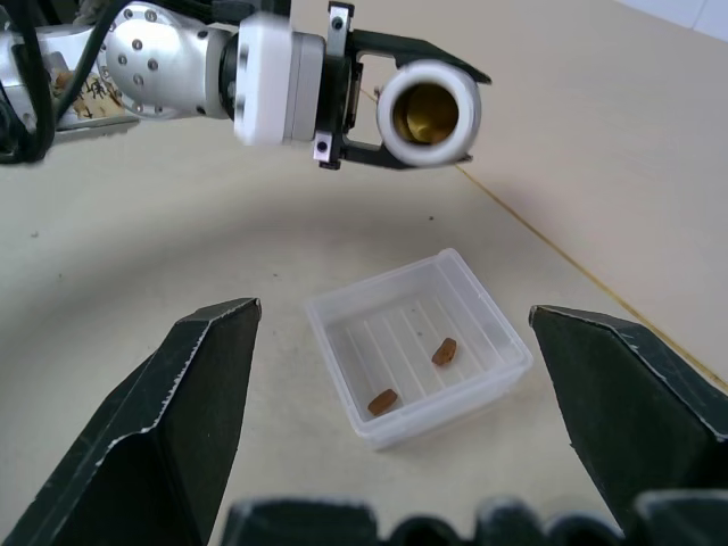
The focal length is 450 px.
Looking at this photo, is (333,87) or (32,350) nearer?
(333,87)

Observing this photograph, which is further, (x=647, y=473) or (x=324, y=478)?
(x=324, y=478)

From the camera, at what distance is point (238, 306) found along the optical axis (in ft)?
0.302

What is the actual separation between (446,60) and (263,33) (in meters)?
0.083

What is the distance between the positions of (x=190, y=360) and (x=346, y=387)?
0.203 meters

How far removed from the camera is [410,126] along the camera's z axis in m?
0.226

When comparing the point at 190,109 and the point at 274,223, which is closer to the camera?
the point at 190,109

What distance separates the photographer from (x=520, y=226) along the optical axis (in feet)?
1.157

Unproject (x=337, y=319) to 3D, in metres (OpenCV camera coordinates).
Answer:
(-0.014, 0.031, 0.305)

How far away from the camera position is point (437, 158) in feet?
0.707

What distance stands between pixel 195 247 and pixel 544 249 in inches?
10.62

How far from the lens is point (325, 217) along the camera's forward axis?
37.0cm

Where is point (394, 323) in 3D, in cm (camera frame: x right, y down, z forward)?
(2.3, 3.3, 29.7)

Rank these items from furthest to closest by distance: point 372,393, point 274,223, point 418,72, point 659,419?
point 274,223 > point 372,393 > point 418,72 > point 659,419

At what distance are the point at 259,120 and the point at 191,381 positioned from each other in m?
0.169

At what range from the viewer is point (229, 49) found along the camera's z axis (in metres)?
0.227

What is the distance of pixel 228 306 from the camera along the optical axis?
0.093m

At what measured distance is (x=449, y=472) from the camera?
241 mm

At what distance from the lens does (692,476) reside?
0.060m

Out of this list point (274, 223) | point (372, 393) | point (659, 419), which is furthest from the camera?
point (274, 223)

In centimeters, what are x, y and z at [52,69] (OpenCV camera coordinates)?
(-15.7, -10.5, 23.0)

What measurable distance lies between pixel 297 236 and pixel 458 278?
13.1 centimetres

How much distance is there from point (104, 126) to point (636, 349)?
0.304m
